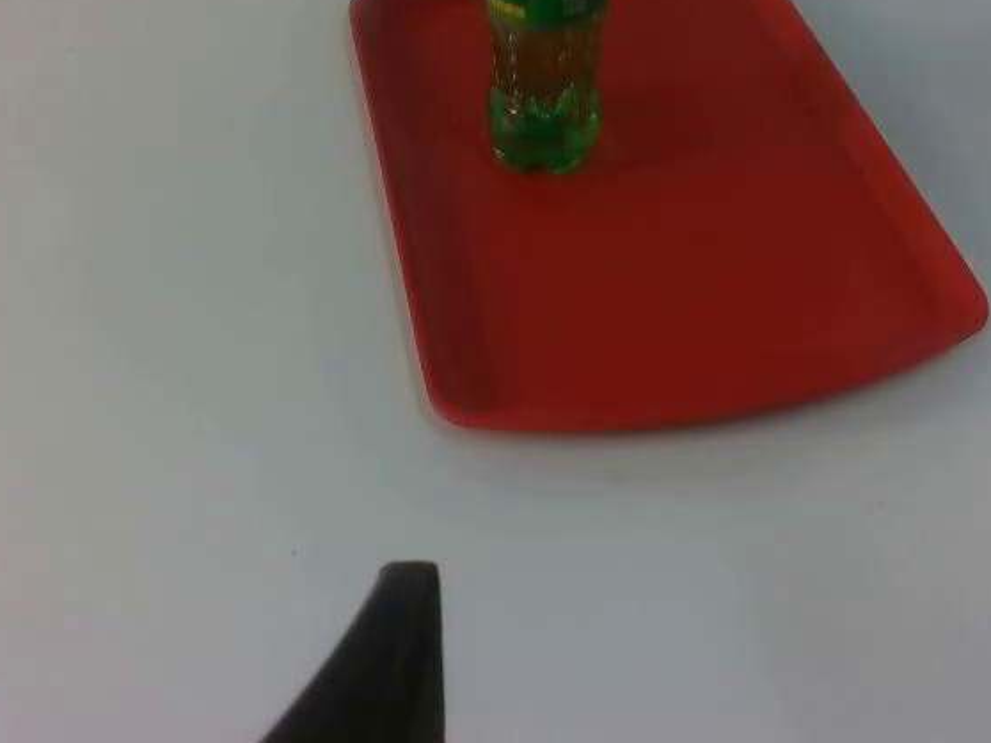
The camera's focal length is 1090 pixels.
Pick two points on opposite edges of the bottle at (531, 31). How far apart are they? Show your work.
Real span ~ 5.1 cm
Opposite edges: (491, 31), (599, 31)
Span in pixels = 599 - 491 = 108 px
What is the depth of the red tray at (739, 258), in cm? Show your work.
Real span ~ 25.6 cm
Opposite edges: (393, 219), (869, 120)
Span in pixels = sqrt((869 - 393)**2 + (219 - 120)**2) = 486 px
Distance from the camera = focal length * real span / span in pixels = 1090 * 25.6 / 486 = 57.4 cm
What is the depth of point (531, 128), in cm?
55.6
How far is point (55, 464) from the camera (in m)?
0.474
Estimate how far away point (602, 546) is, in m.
0.437
